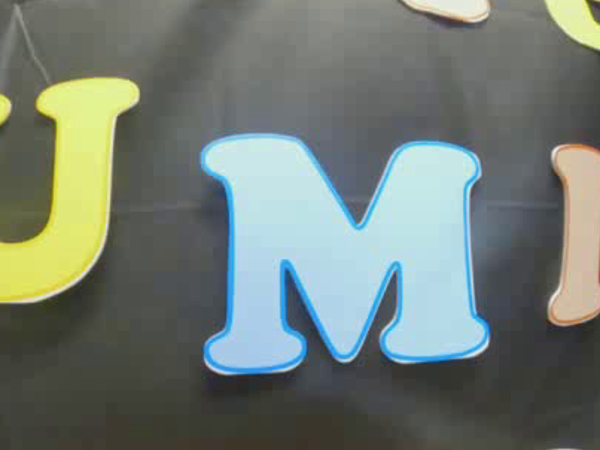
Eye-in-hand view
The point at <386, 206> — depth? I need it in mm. 610
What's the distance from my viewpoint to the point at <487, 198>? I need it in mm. 635
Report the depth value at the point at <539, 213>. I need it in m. 0.645
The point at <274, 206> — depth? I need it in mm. 594
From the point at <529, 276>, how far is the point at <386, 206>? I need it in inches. 9.6
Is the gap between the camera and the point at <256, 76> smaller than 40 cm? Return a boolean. False
